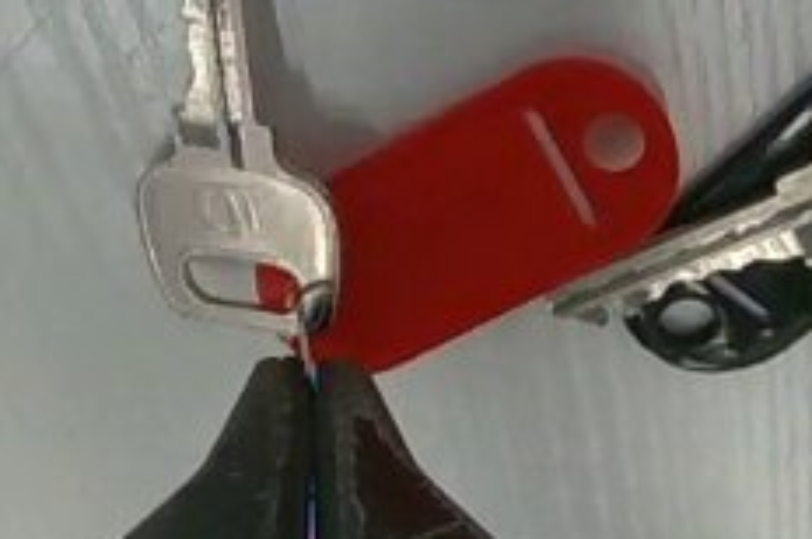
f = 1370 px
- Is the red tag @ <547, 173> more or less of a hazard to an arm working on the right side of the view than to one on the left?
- more
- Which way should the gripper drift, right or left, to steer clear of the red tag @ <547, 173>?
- left
